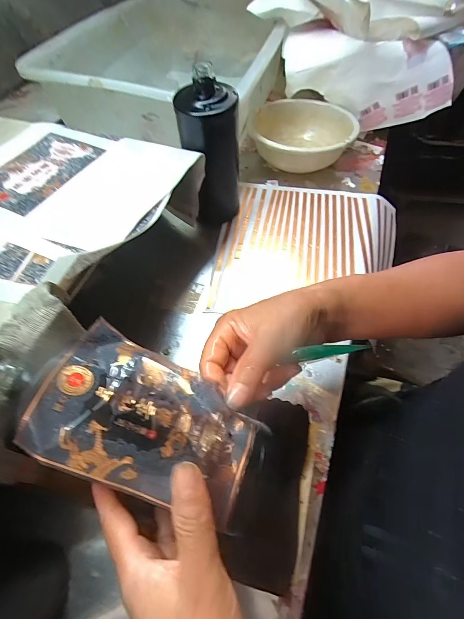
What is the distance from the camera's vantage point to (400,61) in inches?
20.84

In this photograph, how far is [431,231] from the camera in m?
1.366

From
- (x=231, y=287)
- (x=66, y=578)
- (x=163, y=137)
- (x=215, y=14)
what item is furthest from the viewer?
(x=215, y=14)

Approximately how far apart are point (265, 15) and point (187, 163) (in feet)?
1.373

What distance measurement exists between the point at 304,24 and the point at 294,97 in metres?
0.117

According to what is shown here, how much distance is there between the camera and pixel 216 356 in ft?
0.793

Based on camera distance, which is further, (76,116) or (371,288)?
(76,116)

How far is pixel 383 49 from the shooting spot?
52.1 cm

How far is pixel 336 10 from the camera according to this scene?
51.0 centimetres

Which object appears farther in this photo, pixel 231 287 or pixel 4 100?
pixel 4 100

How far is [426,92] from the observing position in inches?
21.45

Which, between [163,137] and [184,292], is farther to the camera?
[163,137]

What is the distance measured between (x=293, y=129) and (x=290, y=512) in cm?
66.9

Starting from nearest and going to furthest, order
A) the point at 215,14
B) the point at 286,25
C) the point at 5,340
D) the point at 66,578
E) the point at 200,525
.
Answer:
the point at 200,525 → the point at 5,340 → the point at 66,578 → the point at 286,25 → the point at 215,14

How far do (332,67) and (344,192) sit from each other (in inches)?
8.68

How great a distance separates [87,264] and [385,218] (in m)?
0.494

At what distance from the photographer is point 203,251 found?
1.615ft

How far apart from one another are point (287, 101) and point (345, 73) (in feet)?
0.356

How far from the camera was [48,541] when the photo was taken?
27.3 cm

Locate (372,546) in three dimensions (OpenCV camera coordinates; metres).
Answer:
(0.120, 0.202, 0.265)

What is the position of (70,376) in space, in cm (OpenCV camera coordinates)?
(-10.2, 4.2, 19.6)

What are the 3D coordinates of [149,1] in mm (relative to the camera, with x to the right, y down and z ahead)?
(-161, -601, 607)

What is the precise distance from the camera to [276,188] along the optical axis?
1.784 ft
